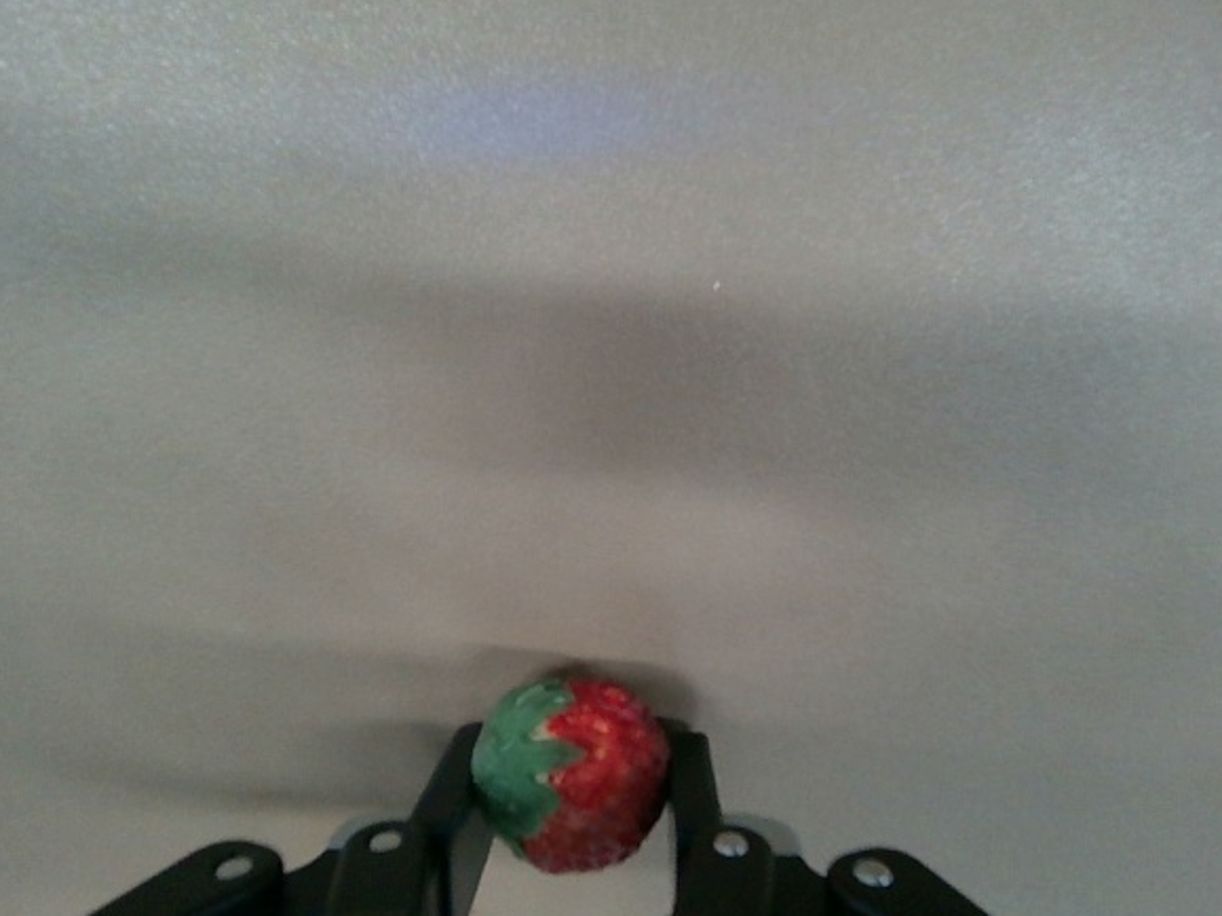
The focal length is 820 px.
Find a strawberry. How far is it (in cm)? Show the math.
Location: (575, 752)
Endpoints: (569, 678), (569, 870)
Span in the image = 870 - 678 = 192 px
Actual span ~ 3.1 cm
Distance from the camera = focal length * actual span / span in the image = 820 * 3.1 / 192 = 13.2 cm
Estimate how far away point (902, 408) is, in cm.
13.6
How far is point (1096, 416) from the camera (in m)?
0.138
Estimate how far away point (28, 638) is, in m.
0.141
